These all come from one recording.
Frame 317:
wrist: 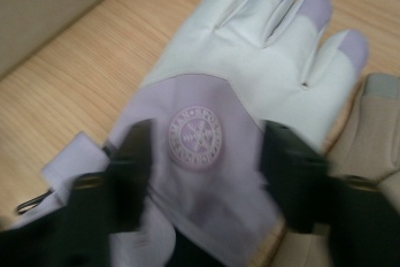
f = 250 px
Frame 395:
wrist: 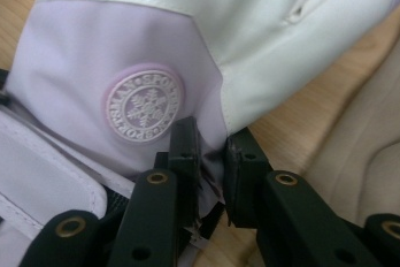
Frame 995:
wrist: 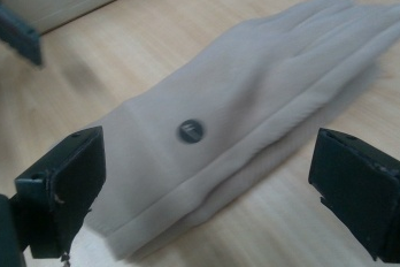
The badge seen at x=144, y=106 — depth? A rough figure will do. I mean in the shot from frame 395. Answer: 87 mm.
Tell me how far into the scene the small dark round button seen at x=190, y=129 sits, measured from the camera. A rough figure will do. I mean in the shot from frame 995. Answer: 140 mm.
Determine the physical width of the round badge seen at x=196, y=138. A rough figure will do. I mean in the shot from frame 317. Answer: 20 mm.
